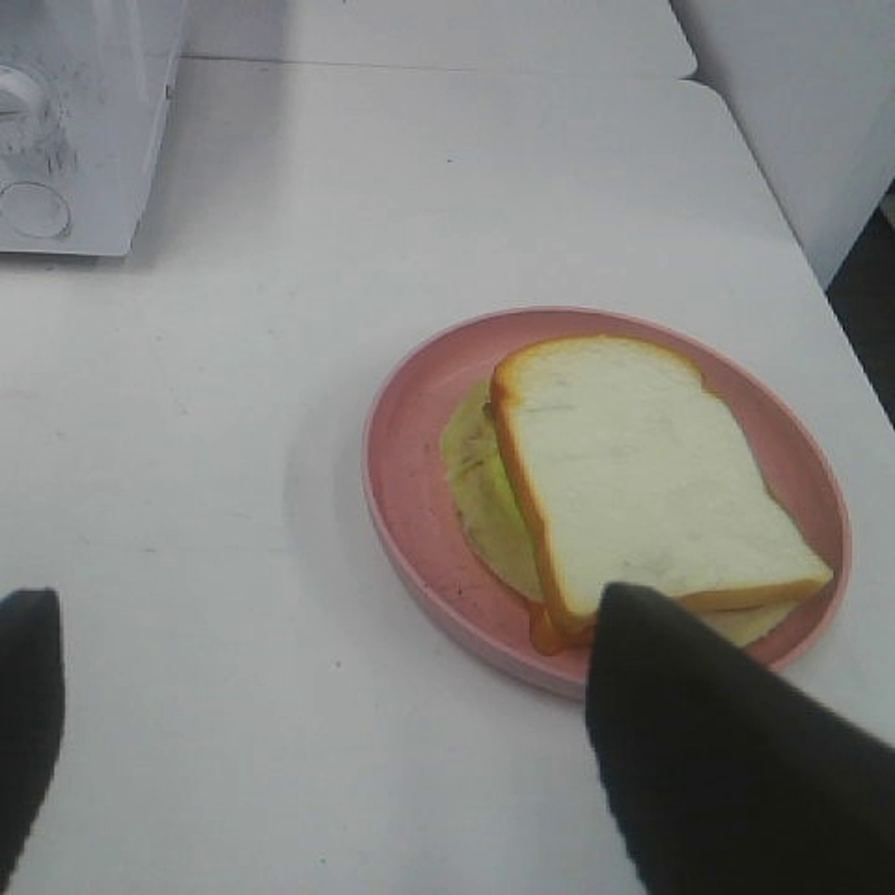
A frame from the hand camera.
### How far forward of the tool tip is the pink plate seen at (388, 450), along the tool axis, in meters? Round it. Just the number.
0.30

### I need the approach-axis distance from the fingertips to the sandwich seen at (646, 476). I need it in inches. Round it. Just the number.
10

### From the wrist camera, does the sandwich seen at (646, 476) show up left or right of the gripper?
right

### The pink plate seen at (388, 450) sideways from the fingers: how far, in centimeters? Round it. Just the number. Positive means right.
+3

